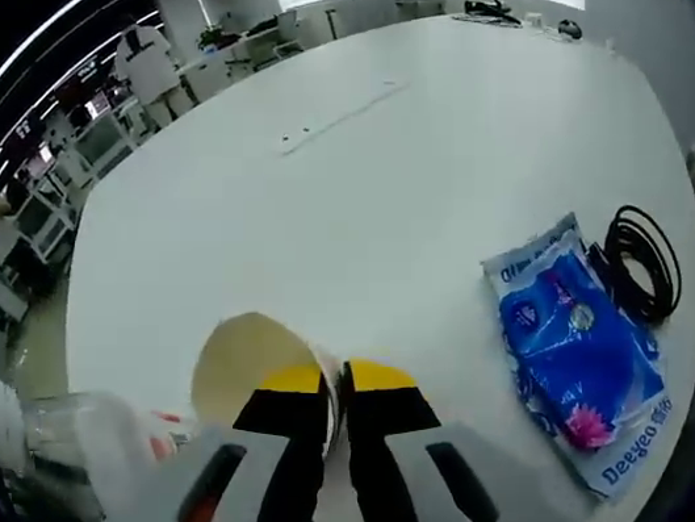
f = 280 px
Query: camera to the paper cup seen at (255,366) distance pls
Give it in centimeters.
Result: about 10.7 centimeters
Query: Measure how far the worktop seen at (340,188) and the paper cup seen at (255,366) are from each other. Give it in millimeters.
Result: about 220 millimeters
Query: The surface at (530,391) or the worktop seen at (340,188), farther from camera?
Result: the worktop seen at (340,188)
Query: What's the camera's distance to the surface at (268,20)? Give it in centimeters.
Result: about 231.4 centimeters
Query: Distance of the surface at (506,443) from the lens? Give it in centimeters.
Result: about 12.6 centimeters
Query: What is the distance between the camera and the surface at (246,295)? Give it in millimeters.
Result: about 234 millimeters
